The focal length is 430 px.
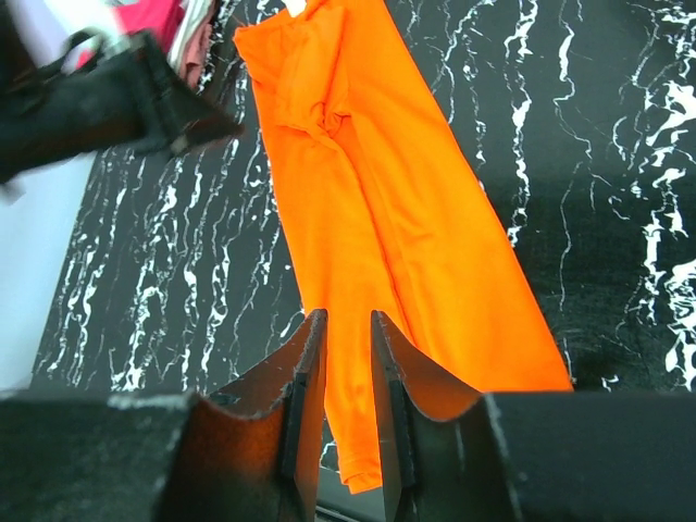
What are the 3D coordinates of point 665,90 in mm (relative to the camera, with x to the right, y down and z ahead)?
(261, -146, 351)

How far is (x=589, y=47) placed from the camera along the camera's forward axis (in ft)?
1.277

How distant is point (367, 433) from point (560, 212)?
26.2cm

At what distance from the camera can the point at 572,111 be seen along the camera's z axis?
1.254 ft

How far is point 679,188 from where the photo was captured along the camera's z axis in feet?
1.078

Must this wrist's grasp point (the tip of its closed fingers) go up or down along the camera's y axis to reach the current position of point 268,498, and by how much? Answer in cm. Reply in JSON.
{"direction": "down", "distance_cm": 1.8}

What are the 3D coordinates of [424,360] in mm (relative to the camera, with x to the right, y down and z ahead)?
(17, 22, 100)

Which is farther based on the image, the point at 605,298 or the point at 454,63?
the point at 454,63

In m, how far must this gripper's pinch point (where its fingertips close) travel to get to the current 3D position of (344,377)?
0.280

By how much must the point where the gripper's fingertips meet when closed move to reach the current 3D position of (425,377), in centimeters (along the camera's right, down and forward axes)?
(1.7, 0.4, -6.1)

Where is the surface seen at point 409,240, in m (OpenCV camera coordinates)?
(0.056, -0.024, 0.419)

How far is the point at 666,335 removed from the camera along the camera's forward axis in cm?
31.0

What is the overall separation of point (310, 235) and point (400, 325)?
0.147m

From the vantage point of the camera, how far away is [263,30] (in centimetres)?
59.1

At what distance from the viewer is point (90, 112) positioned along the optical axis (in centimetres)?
31.1

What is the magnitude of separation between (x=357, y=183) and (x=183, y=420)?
1.422ft

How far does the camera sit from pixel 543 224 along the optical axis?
370 mm

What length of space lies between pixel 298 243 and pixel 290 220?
31mm

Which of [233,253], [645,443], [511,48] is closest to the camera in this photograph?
[645,443]

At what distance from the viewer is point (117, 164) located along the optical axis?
71.1 cm

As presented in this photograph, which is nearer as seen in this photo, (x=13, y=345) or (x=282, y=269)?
(x=282, y=269)

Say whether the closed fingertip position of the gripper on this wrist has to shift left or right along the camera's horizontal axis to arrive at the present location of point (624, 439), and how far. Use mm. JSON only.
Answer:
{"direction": "right", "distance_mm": 23}

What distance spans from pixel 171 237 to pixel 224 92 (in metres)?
0.227

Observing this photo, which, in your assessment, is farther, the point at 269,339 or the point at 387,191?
the point at 269,339

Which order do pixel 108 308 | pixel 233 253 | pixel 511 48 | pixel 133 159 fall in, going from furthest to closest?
pixel 133 159
pixel 108 308
pixel 233 253
pixel 511 48

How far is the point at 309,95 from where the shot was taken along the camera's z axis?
0.507 meters

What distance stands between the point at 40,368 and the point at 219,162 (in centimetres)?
44.5
